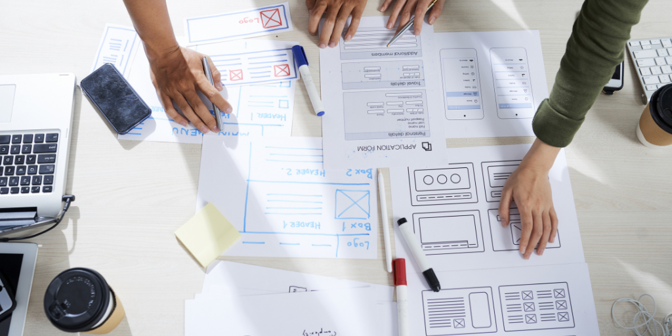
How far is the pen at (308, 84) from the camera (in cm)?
81.2
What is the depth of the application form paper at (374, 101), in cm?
82.0
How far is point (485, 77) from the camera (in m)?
0.841
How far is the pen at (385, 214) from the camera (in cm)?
73.3
